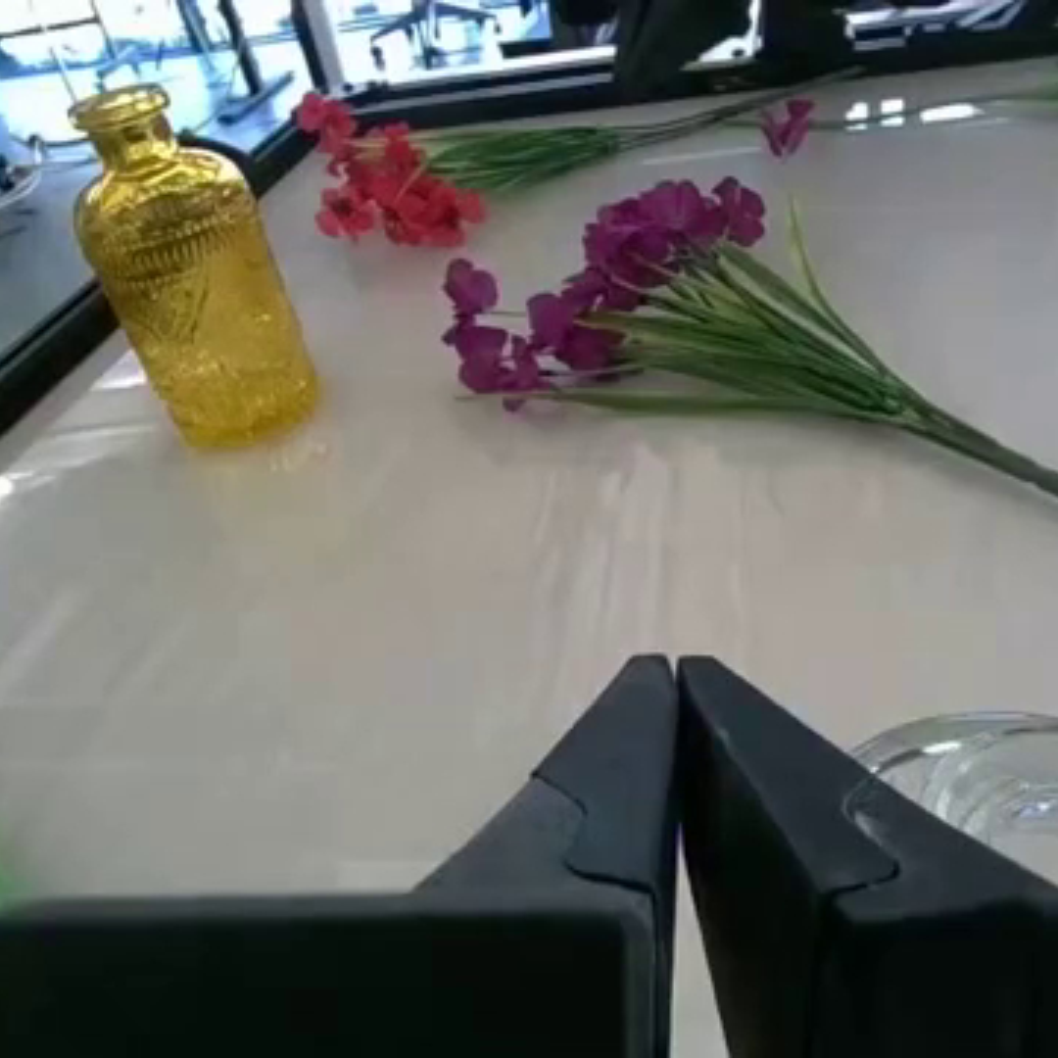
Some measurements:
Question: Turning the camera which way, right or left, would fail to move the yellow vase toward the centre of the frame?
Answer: right

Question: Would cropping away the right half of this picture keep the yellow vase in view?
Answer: yes

